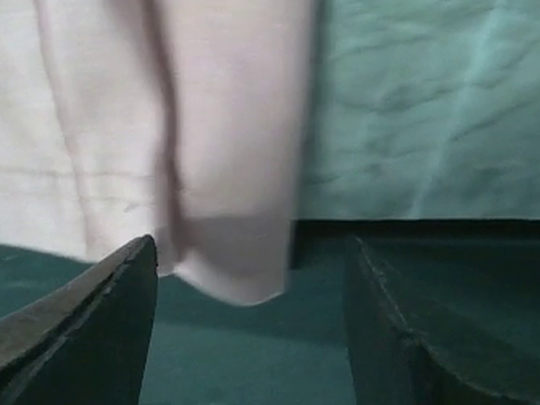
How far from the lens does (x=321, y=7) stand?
136 mm

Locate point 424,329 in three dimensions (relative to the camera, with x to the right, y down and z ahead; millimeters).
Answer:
(22, 18, 91)

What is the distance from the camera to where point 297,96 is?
0.147 m

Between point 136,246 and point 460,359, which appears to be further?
point 136,246

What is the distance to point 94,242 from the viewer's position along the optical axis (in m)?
0.174

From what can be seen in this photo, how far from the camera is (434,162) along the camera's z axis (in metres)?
0.146

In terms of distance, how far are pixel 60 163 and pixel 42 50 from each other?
0.033 meters

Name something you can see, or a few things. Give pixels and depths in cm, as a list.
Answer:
- pink hem [65,5]: 15.3 cm

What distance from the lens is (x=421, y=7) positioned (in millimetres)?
130

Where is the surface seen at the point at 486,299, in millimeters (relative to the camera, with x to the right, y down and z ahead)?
(54, 24, 159)

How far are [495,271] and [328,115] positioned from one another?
5.6 cm

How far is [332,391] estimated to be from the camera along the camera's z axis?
0.188 meters

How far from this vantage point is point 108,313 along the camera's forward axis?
10.7cm

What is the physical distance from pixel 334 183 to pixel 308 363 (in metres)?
0.059

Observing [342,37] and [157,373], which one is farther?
[157,373]

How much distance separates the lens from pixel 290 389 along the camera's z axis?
0.191m

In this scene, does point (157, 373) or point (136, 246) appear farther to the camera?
point (157, 373)

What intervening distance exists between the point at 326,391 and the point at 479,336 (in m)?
0.105
